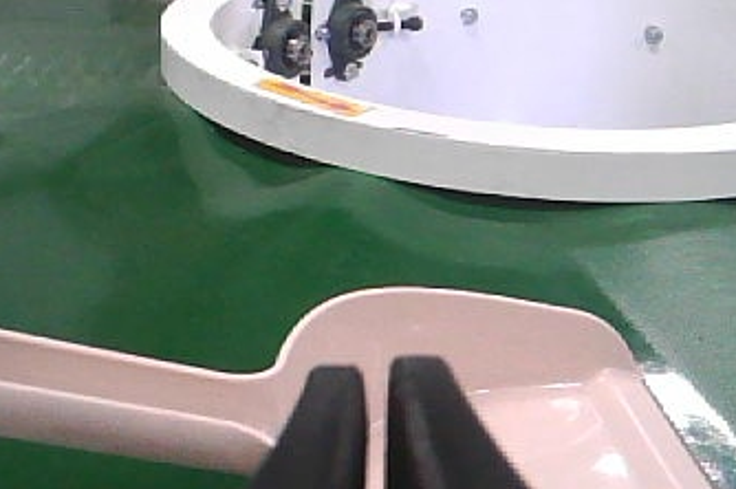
### L/R offset to the dustpan @ (545, 382) from the tips?
Relative to the jaws, the side-to-side position of the dustpan @ (545, 382) is 7.5cm to the right.

### Would a 20cm advance of the TCP along its approach vector fall short of the dustpan @ (545, 382)?
yes

